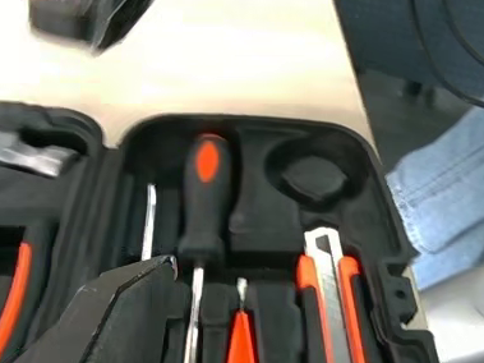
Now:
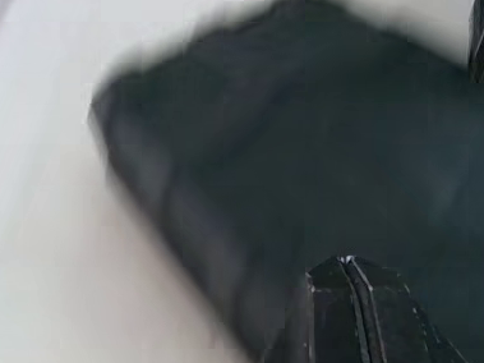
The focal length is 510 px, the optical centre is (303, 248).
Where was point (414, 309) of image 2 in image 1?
on the gripper
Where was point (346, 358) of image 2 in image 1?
on the gripper
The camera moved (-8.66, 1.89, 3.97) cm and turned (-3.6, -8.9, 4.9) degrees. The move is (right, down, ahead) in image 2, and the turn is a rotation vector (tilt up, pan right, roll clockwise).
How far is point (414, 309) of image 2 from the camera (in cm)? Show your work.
Match in image 1: it moves with the camera, so can't triangulate
Estimated depth ≈ 7.2 cm
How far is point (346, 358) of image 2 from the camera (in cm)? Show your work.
Match in image 1: it moves with the camera, so can't triangulate
Estimated depth ≈ 6.3 cm
